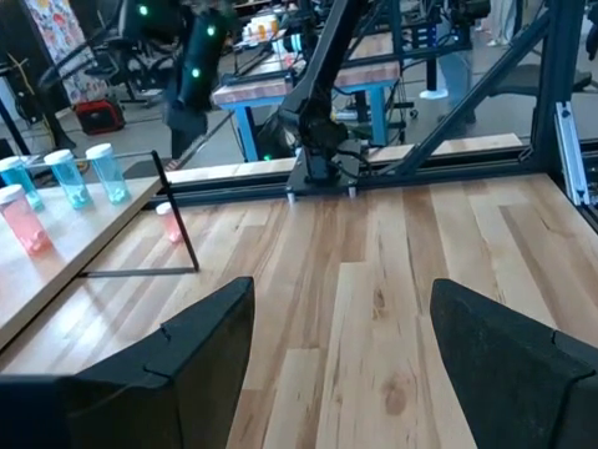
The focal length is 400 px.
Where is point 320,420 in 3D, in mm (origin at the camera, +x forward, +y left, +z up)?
(344, -19, -169)

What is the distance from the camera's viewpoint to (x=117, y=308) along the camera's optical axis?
0.54 m

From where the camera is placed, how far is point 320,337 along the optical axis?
1.392ft

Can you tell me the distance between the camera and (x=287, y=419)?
35.1 centimetres

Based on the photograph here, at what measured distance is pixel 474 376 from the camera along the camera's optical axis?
83 millimetres

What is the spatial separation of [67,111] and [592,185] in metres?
5.64

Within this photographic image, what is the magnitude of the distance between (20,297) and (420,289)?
0.38 meters

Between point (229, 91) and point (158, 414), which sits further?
point (229, 91)

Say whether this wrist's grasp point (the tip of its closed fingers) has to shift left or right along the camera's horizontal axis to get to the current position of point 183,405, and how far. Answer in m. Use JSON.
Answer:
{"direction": "left", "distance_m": 0.031}

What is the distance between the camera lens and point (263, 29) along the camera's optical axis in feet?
5.99

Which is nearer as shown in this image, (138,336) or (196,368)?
(196,368)

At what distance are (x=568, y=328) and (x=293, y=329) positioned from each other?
0.892 feet

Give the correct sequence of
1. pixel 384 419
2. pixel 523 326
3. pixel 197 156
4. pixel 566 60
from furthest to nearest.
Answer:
1. pixel 197 156
2. pixel 566 60
3. pixel 384 419
4. pixel 523 326

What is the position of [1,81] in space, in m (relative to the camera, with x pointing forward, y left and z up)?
(3.906, 2.816, 1.353)

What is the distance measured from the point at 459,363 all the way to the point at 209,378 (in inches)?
2.18

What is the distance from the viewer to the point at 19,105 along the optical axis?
13.289 feet

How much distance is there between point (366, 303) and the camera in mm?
453

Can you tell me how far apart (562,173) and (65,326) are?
0.74 metres

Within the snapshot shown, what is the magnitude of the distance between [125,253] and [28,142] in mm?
4360

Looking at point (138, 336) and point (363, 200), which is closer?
point (138, 336)

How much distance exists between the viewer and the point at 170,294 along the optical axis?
541mm

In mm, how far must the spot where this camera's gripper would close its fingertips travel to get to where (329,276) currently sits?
402

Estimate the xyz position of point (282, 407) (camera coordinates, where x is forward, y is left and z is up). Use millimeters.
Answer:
(362, 15, -165)

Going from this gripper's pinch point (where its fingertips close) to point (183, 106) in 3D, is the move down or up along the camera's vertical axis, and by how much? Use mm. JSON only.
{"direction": "up", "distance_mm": 162}

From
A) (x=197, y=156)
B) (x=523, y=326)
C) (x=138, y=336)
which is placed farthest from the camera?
(x=197, y=156)

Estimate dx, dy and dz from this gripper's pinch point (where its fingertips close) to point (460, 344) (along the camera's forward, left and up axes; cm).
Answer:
(-2.0, -2.2, -0.7)

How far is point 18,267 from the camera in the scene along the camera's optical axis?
14.55 inches
